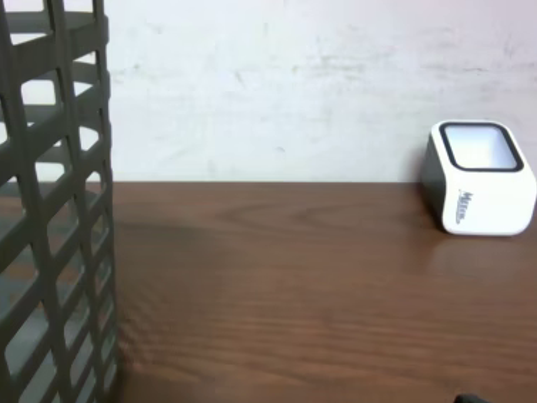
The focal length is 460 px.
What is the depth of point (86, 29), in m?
0.179
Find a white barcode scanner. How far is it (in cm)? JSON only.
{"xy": [479, 182], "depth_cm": 44.9}
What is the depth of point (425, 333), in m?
0.350
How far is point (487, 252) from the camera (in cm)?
44.7
